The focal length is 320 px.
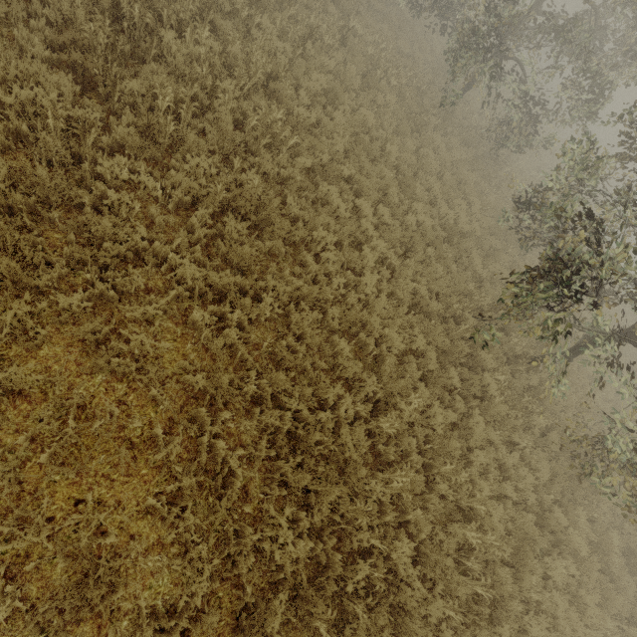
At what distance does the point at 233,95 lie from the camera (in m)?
6.73

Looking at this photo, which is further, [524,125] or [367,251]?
[524,125]

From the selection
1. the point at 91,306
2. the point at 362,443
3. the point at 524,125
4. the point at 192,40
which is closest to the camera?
the point at 91,306

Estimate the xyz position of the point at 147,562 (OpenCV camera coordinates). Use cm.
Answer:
(-207, 296, 385)

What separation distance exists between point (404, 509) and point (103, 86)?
30.5ft

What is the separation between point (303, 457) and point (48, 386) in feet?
11.7

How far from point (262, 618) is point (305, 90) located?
11.9 metres

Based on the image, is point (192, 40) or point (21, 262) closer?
point (21, 262)

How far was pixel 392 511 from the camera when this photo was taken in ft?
19.6

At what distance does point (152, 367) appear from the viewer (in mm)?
4367

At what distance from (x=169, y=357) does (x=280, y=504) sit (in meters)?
2.83

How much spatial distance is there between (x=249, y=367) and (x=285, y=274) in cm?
211

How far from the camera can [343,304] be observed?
283 inches

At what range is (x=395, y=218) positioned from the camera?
967cm

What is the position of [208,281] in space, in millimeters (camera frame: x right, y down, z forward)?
(-1861, -632, 5391)

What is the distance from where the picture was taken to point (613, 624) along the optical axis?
7848 mm

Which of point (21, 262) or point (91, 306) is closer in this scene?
point (21, 262)

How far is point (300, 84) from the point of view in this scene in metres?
9.39

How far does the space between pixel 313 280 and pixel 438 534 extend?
5684 mm

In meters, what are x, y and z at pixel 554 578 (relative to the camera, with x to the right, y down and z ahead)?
(5.28, 5.81, 7.11)

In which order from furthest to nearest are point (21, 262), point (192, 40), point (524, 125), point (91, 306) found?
point (524, 125)
point (192, 40)
point (91, 306)
point (21, 262)

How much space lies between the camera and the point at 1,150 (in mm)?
4594

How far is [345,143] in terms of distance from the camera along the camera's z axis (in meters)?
9.44
